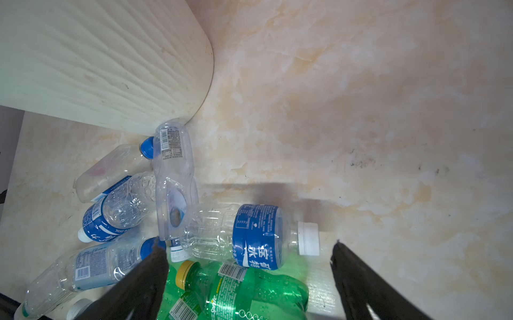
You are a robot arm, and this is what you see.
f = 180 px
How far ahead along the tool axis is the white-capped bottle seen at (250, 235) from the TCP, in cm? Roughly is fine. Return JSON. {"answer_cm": 7}
